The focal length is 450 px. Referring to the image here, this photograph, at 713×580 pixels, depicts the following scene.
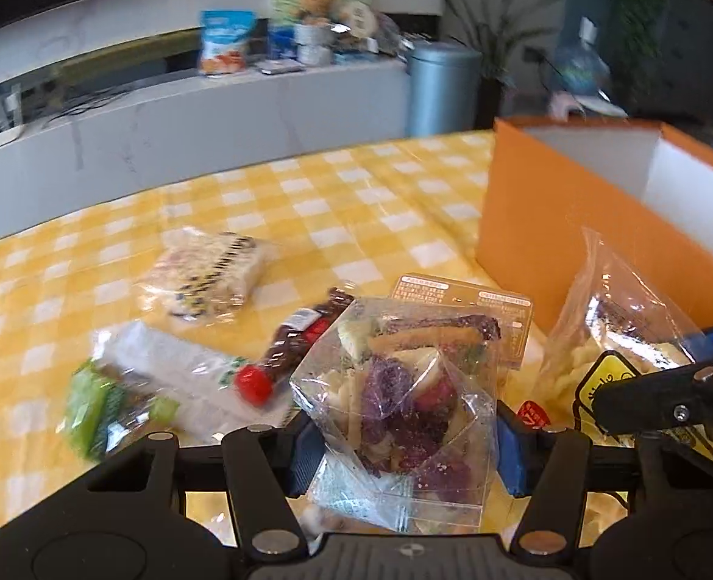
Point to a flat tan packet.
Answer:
(464,299)

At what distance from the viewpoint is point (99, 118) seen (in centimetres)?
117.9

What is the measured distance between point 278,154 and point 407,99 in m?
0.517

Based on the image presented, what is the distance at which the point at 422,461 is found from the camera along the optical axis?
0.426ft

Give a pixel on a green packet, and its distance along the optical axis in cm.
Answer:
[104,407], 20.5 cm

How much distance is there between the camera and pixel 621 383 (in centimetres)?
11.6

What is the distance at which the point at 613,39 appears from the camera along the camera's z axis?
2073mm

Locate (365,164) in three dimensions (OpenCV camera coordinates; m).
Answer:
(0.008, -0.141, 0.509)

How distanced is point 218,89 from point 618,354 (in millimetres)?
1446

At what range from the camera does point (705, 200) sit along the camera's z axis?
1.069 ft

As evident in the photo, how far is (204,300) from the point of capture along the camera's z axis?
11.78 inches

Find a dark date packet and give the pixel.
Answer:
(293, 345)

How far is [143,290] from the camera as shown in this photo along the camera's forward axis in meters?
0.310

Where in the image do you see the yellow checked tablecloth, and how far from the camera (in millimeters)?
[360,199], 444 millimeters

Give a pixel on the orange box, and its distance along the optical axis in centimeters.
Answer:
(561, 235), 25.7 centimeters

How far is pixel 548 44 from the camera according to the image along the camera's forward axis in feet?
6.592

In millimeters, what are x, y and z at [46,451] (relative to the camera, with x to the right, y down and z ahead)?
(-192, 93, 218)

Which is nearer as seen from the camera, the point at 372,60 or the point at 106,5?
the point at 106,5

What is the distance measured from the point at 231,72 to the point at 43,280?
1330mm

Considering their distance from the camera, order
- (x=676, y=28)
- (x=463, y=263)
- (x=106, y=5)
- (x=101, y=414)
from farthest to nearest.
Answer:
(x=676, y=28)
(x=106, y=5)
(x=463, y=263)
(x=101, y=414)

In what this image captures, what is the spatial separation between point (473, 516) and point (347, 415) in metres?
0.052

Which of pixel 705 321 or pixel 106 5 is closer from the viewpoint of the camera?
pixel 705 321
